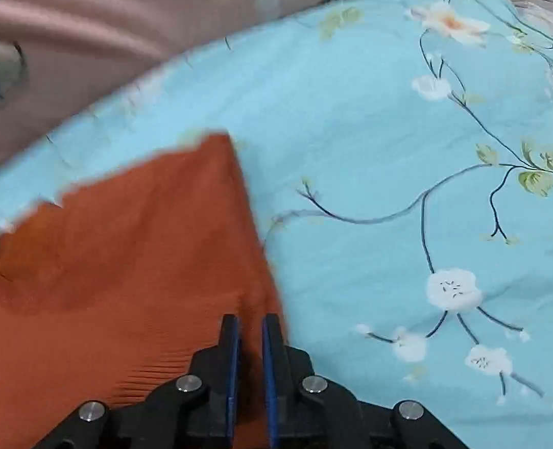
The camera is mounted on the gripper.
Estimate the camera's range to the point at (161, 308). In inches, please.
Roughly 6.9 in.
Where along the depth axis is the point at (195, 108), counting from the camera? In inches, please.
Roughly 11.2 in.
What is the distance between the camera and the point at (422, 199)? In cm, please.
Roughly 17.8 cm.
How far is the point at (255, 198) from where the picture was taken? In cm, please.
Roughly 21.0 cm.
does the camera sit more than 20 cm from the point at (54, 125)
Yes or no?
Yes.
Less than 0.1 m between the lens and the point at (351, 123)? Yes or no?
No.
